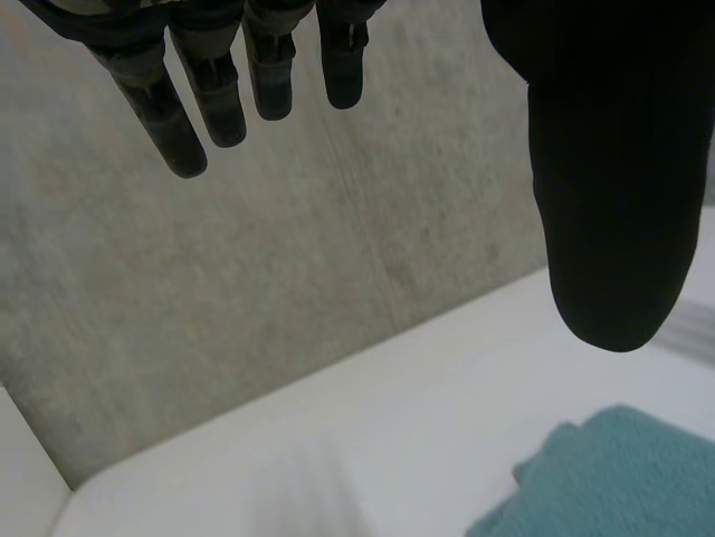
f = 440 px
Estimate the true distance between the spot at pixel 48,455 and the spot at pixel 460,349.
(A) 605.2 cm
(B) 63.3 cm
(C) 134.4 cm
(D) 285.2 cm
B

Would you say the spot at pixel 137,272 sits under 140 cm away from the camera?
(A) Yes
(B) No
A

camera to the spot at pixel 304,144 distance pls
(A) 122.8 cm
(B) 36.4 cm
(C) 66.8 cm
C

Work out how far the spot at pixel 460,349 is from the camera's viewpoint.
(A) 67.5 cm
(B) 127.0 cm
A

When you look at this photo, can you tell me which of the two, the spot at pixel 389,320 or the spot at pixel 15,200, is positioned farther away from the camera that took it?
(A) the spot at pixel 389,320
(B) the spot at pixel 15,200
A

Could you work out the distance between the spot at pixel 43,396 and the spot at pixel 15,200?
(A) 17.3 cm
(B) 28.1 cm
B

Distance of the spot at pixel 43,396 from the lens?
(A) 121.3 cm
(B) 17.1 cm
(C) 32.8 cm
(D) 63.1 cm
D

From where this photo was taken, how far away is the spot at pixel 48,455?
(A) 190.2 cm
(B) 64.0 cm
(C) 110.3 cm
B

